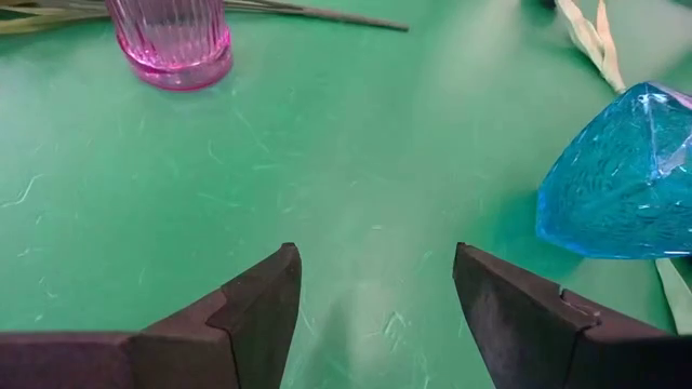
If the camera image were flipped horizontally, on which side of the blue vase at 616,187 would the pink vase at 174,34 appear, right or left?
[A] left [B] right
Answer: [B]
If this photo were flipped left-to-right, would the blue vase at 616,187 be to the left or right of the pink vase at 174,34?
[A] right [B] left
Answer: [B]
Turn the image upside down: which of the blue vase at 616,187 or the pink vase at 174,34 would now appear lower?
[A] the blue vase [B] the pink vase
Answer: [B]
